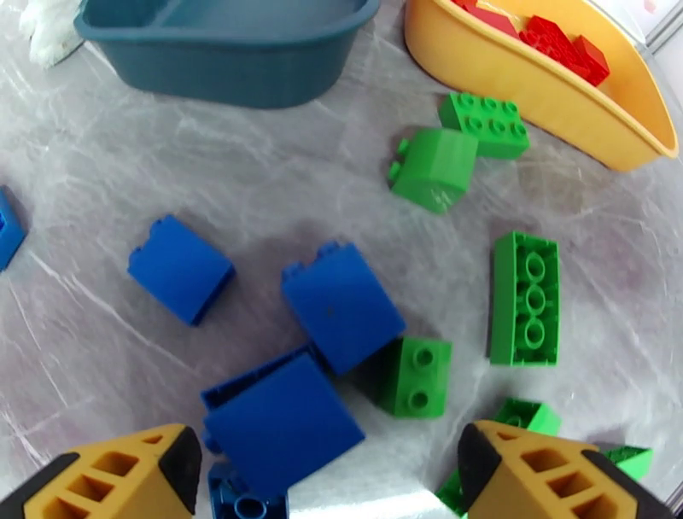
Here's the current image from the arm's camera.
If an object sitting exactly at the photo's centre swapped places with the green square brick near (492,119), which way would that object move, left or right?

right

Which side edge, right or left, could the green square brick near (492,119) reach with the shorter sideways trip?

right

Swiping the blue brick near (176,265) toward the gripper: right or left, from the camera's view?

right

